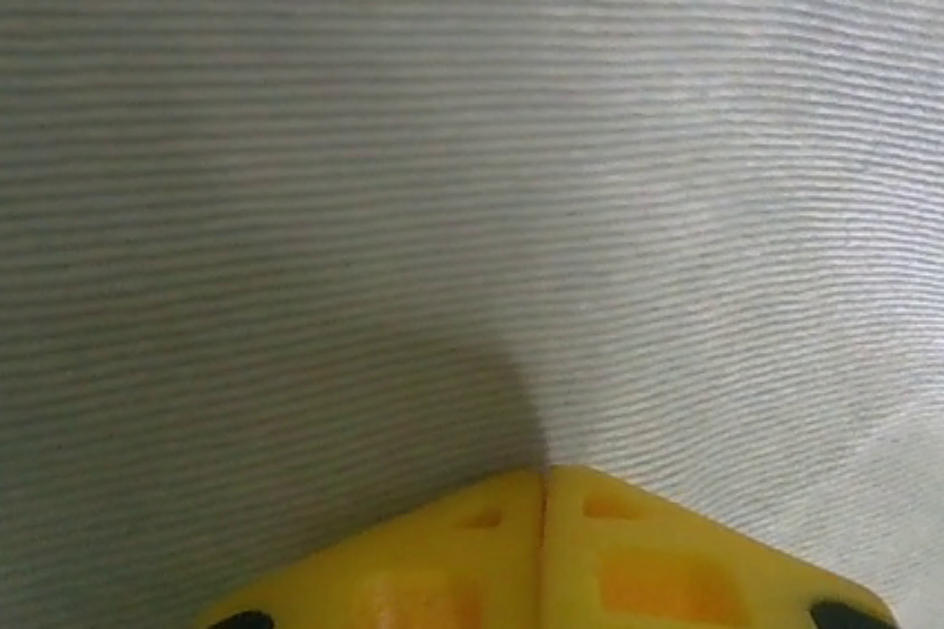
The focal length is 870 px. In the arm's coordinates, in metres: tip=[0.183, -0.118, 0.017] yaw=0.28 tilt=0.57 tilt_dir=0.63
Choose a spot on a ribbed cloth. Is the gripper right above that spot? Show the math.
Ribbed cloth: pixel (476, 61)
Where the gripper would land: (510, 480)
Offset right in the image ~ -0.003 m
Offset up in the image ~ 0.049 m
Image right, in the arm's axes = (cos(yaw), sin(yaw)) = (cos(0.28), sin(0.28)) = (0.961, 0.276)
Image up, in the arm's axes = (-sin(yaw), cos(yaw)) = (-0.276, 0.961)
Move = offset right * image right + offset up * image up = -0.003 * (0.961, 0.276) + 0.049 * (-0.276, 0.961) = (-0.016, 0.046) m
New position = tip + move = (0.183, -0.118) + (-0.016, 0.046) = (0.167, -0.072) m
Length of the move = sqrt((-0.016)**2 + 0.046**2) = 0.049 m
Lined up (within 0.02 m)? 0.049 >= 0.02, so no
